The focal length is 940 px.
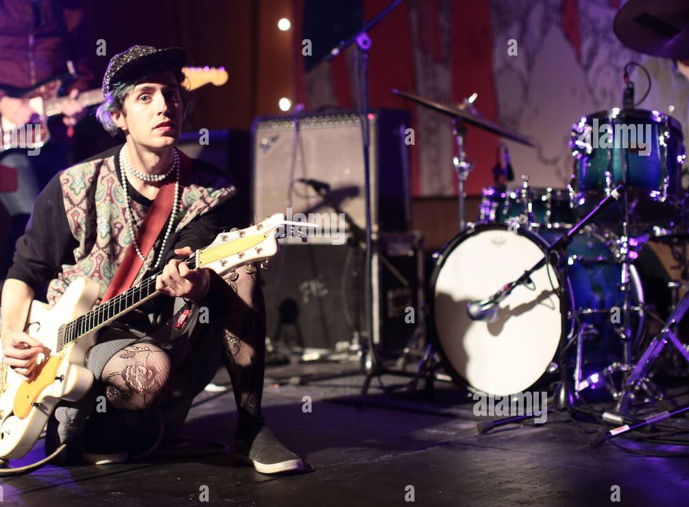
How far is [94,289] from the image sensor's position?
3140 mm

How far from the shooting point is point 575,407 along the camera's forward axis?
160 inches

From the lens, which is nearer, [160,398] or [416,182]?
[160,398]

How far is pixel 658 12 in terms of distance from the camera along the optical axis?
396 cm

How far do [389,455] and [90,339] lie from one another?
45.1 inches

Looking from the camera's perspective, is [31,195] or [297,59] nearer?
[31,195]

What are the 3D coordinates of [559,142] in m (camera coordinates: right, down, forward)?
(1.53, -0.79, 6.73)

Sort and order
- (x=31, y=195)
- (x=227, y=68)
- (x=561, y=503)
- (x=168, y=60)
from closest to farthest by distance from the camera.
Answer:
(x=561, y=503) < (x=168, y=60) < (x=31, y=195) < (x=227, y=68)

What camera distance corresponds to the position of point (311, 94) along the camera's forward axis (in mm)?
8096

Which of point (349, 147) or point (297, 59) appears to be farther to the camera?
point (297, 59)

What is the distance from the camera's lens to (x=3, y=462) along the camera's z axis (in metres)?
3.23

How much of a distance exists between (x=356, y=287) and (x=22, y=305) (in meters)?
3.05

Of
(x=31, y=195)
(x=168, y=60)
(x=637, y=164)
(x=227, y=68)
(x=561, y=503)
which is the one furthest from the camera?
(x=227, y=68)

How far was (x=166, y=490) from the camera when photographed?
2906mm

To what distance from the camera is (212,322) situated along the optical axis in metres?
3.27

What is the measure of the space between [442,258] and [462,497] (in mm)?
1989

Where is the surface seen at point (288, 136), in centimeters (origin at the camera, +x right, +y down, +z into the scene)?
(-38, -79, 630)

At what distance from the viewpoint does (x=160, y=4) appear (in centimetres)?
714

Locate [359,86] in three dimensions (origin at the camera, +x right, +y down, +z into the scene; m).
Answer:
(0.08, -0.87, 4.92)

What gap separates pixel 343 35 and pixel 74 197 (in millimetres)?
4950

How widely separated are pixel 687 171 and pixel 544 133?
4.91ft

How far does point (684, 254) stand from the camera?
4948 millimetres

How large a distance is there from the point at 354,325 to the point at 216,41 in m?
2.76
